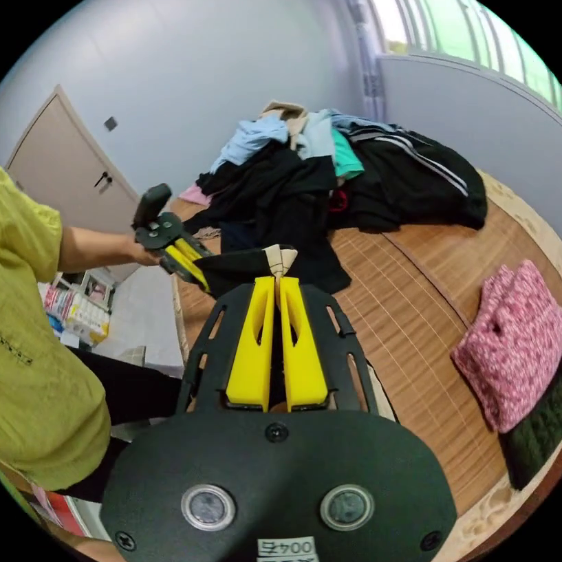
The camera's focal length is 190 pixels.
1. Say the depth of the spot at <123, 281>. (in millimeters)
2201 mm or so.
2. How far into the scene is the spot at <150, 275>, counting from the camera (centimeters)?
The camera is 200.4 cm from the spot at <150, 275>.
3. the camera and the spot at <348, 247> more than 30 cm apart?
Yes
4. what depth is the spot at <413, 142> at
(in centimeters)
The camera is 45.1 cm from the spot at <413, 142>.
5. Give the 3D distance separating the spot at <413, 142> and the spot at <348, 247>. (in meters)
Roughly 0.448 m.
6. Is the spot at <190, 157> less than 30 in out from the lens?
No
